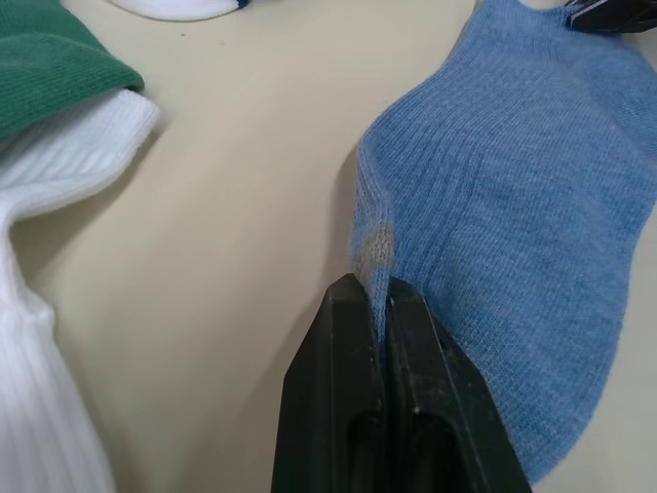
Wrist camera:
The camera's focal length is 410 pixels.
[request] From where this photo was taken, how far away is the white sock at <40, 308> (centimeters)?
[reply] Somewhere near 9.1cm.
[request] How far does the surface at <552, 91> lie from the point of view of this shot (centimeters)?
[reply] It's roughly 14.6cm from the lens.
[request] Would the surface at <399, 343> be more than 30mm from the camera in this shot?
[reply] yes
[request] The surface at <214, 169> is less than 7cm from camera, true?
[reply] no
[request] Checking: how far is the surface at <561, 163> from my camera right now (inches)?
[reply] Maybe 4.8in.
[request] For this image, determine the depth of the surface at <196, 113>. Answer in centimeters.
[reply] 13.5cm.
